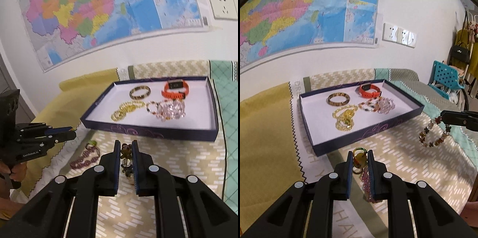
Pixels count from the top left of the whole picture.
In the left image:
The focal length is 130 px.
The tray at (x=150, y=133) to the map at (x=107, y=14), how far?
425 mm
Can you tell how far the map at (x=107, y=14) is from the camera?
338 mm
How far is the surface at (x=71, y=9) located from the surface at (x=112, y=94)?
426 mm
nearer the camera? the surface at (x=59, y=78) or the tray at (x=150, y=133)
The tray at (x=150, y=133)
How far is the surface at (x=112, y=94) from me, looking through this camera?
408 mm
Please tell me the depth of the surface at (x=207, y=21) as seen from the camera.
220 mm
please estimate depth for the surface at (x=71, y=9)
355 mm
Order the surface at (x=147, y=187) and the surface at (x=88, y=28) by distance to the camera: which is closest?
The surface at (x=147, y=187)
